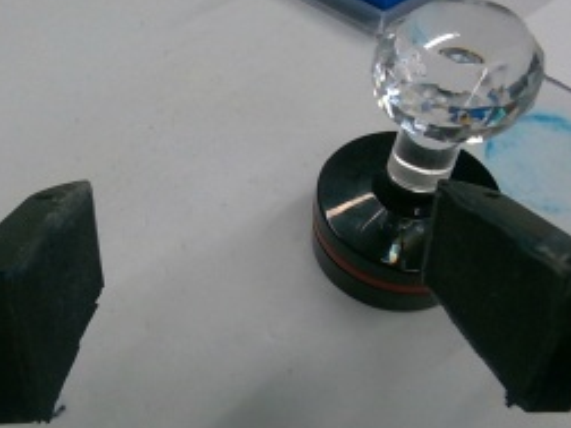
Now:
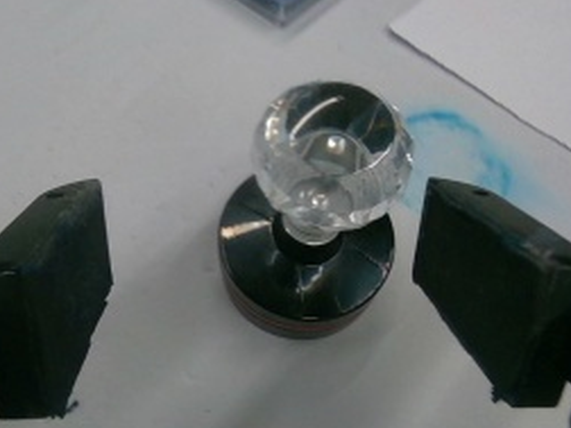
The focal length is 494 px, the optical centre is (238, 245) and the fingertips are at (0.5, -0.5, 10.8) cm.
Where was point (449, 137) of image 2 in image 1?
[554, 137]
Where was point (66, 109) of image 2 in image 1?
[169, 96]
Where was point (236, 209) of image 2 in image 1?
[335, 174]
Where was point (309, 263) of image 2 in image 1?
[411, 217]
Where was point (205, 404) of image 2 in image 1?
[287, 365]
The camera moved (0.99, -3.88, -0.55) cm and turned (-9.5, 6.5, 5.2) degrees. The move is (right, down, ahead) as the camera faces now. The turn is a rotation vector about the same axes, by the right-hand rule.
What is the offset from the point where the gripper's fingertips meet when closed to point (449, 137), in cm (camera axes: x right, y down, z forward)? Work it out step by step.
Same point in image 1: (554, 137)
Lens distortion: small
Corrected for the turn = (554, 137) rotated by (9.5, -6.5, -5.2) degrees = (480, 31)
Shift in y = 31 − 137 = -106 px
Pixels from centre = 31 − 245 = -214 px
Depth = (focal length × move down − pixels from centre × move ahead) / shift = (494 × (-3.88) − (-214) × (-0.55)) / (-106) = (-1916.72 − 117.7) / (-106) = -2034.42 / (-106) = 19.2 cm
Right of the camera = (x − centre x) × depth / focal length = (449 − 238) × 19.2 / 494 = 8.2 cm
Down from the camera = (y − centre y) × depth / focal length = (137 − 245) × 19.2 / 494 = -4.2 cm
From the fingertips = (right, down, depth) − fingertips = (8.2, -4.2, 19.2) − (0.5, -0.5, 10.8) = (7.7, -3.7, 8.4) cm
Between the fingers? no
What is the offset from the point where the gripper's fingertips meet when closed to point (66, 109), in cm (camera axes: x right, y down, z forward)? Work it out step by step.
Same point in image 1: (169, 96)
Lens distortion: small
Corrected for the turn = (169, 96) rotated by (9.5, -6.5, -5.2) degrees = (85, 6)
Shift in y = 6 − 109 = -103 px
Pixels from centre = 6 − 245 = -239 px
Depth = (focal length × move down − pixels from centre × move ahead) / shift = (494 × (-3.88) − (-239) × (-0.55)) / (-103) = (-1916.72 − 131.45) / (-103) = -2048.17 / (-103) = 19.9 cm
Right of the camera = (x − centre x) × depth / focal length = (66 − 238) × 19.9 / 494 = -6.9 cm
Down from the camera = (y − centre y) × depth / focal length = (109 − 245) × 19.9 / 494 = -5.5 cm
From the fingertips = (right, down, depth) − fingertips = (-6.9, -5.5, 19.9) − (0.5, -0.5, 10.8) = (-7.4, -5.0, 9.1) cm
Between the fingers? no
